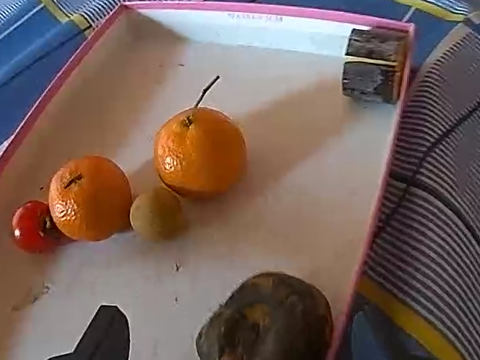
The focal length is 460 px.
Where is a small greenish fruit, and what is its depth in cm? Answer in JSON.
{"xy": [159, 213], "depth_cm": 19.1}
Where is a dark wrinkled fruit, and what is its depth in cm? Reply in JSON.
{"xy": [264, 334], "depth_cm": 14.4}
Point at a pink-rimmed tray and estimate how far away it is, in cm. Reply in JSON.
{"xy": [10, 154], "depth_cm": 22.6}
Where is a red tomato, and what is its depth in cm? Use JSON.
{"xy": [33, 225], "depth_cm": 20.0}
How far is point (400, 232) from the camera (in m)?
0.172
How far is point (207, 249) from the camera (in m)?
0.198
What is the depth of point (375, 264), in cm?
16.9
